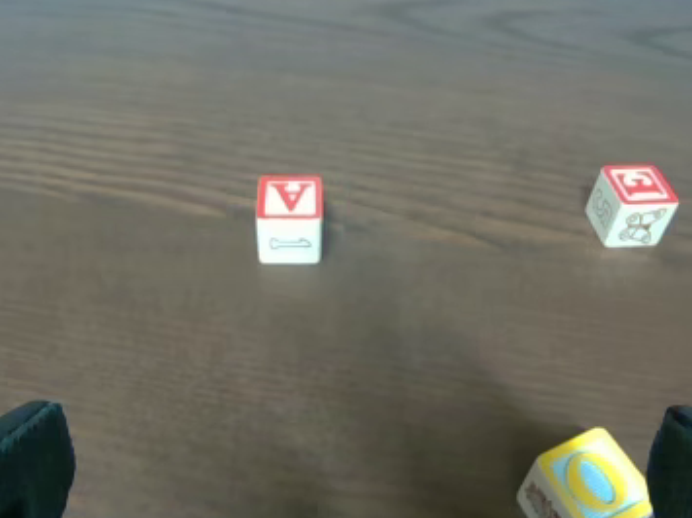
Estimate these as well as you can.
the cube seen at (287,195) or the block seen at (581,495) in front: block
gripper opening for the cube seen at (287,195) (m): 0.029
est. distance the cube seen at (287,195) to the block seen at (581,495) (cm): 17.3
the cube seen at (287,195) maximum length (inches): 1.7
